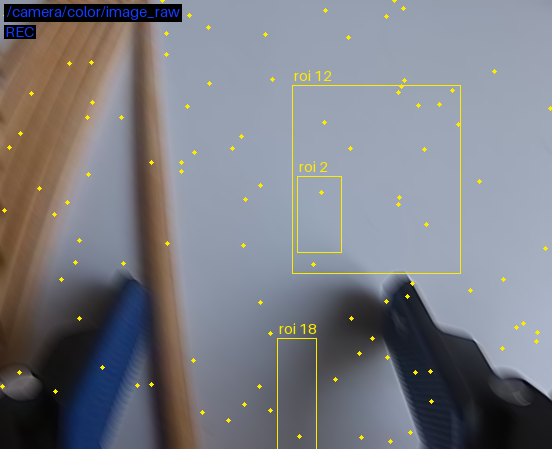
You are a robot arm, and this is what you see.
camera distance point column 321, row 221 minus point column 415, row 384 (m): 0.04
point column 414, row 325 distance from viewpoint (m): 0.10
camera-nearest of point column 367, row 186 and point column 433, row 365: point column 433, row 365
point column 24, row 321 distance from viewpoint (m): 0.12
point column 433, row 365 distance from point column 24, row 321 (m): 0.11
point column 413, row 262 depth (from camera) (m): 0.14
